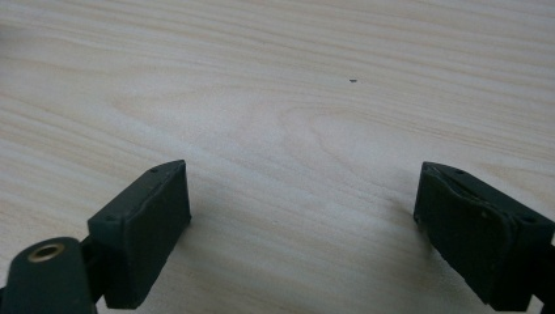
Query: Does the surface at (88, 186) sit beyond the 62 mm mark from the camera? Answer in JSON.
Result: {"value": true}
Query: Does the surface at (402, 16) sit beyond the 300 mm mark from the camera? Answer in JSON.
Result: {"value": false}
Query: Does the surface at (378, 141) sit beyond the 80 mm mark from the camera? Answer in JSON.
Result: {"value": true}
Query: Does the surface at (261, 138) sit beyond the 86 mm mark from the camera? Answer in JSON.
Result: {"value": true}
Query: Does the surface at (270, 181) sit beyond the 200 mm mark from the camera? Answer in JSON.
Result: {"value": false}
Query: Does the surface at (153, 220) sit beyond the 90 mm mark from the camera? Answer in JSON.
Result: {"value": false}
